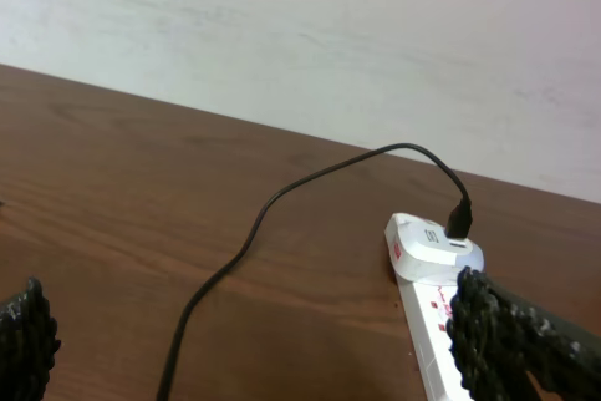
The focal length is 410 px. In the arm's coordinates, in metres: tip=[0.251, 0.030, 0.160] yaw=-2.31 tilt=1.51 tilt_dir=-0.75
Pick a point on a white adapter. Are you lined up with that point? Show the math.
White adapter: at (428, 257)
Spot straight below the gripper: below the picture
Offset right in the picture ≈ 0.166 m
Offset up in the picture ≈ 0.183 m
Picture right, in the arm's axes = (cos(yaw), sin(yaw)) = (cos(-2.31), sin(-2.31)) = (-0.674, -0.739)
Picture up, in the arm's axes = (-sin(yaw), cos(yaw)) = (0.739, -0.674)
Move = offset right · picture right + offset up · picture up = 0.166 · (-0.674, -0.739) + 0.183 · (0.739, -0.674) = (0.023, -0.246) m
New position = tip + move = (0.251, 0.030) + (0.023, -0.246) = (0.274, -0.216) m
Distance to move = √(0.023² + (-0.246)²) = 0.247 m
Lined up (within 0.02 m)? 0.247 ≥ 0.02, so no
